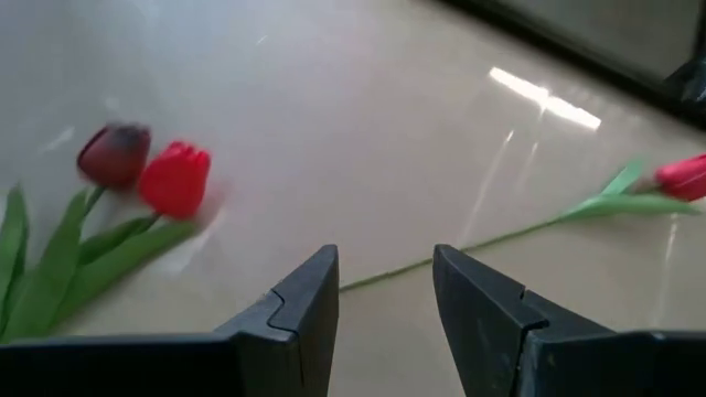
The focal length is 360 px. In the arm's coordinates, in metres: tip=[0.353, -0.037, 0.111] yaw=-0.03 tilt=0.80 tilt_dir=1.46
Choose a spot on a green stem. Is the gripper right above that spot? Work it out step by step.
Green stem: pixel (513, 235)
Where the gripper would land: (359, 312)
Gap right in the image ≈ 0.111 m
Gap up in the image ≈ 0.055 m
Image right, in the arm's axes = (cos(yaw), sin(yaw)) = (cos(-0.03), sin(-0.03)) = (1.000, -0.030)
Image up, in the arm's axes = (-sin(yaw), cos(yaw)) = (0.030, 1.000)
Move = gap right · image right + gap up · image up = 0.111 · (1.000, -0.030) + 0.055 · (0.030, 1.000) = (0.113, 0.052) m
Goal = tip + move = (0.353, -0.037) + (0.113, 0.052) = (0.466, 0.015) m
Length of the move = √(0.113² + 0.052²) = 0.124 m
Lined up (within 0.02 m)? 0.124 ≥ 0.02, so no
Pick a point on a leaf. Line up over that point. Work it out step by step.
Leaf: pixel (40, 297)
Where the gripper would land: (359, 312)
Gap right in the image ≈ -0.178 m
Gap up in the image ≈ 0.004 m
Image right, in the arm's axes = (cos(yaw), sin(yaw)) = (cos(-0.03), sin(-0.03)) = (1.000, -0.030)
Image up, in the arm's axes = (-sin(yaw), cos(yaw)) = (0.030, 1.000)
Move = gap right · image right + gap up · image up = -0.178 · (1.000, -0.030) + 0.004 · (0.030, 1.000) = (-0.178, 0.009) m
Goal = tip + move = (0.353, -0.037) + (-0.178, 0.009) = (0.175, -0.028) m
Length of the move = √((-0.178)² + 0.009²) = 0.178 m
Lined up before the move (within 0.02 m)? 0.178 ≥ 0.02, so no
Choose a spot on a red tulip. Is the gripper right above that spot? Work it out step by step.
Red tulip: pixel (174, 175)
Where the gripper would land: (359, 312)
Gap right in the image ≈ -0.112 m
Gap up in the image ≈ 0.071 m
Image right, in the arm's axes = (cos(yaw), sin(yaw)) = (cos(-0.03), sin(-0.03)) = (1.000, -0.030)
Image up, in the arm's axes = (-sin(yaw), cos(yaw)) = (0.030, 1.000)
Move = gap right · image right + gap up · image up = -0.112 · (1.000, -0.030) + 0.071 · (0.030, 1.000) = (-0.110, 0.074) m
Goal = tip + move = (0.353, -0.037) + (-0.110, 0.074) = (0.243, 0.037) m
Length of the move = √((-0.110)² + 0.074²) = 0.133 m
Lined up (within 0.02 m)? 0.133 ≥ 0.02, so no
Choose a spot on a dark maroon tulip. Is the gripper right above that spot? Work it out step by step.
Dark maroon tulip: pixel (111, 161)
Where the gripper would land: (359, 312)
Gap right in the image ≈ -0.152 m
Gap up in the image ≈ 0.080 m
Image right, in the arm's axes = (cos(yaw), sin(yaw)) = (cos(-0.03), sin(-0.03)) = (1.000, -0.030)
Image up, in the arm's axes = (-sin(yaw), cos(yaw)) = (0.030, 1.000)
Move = gap right · image right + gap up · image up = -0.152 · (1.000, -0.030) + 0.080 · (0.030, 1.000) = (-0.150, 0.085) m
Goal = tip + move = (0.353, -0.037) + (-0.150, 0.085) = (0.203, 0.048) m
Length of the move = √((-0.150)² + 0.085²) = 0.172 m
Lined up (within 0.02 m)? 0.172 ≥ 0.02, so no
